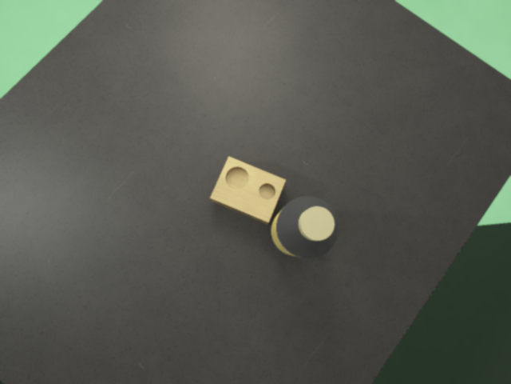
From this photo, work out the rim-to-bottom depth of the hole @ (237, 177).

1.4 cm

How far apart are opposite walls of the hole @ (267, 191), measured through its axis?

2.1 cm

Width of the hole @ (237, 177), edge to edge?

3.0 cm

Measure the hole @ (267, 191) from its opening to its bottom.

1.8 cm

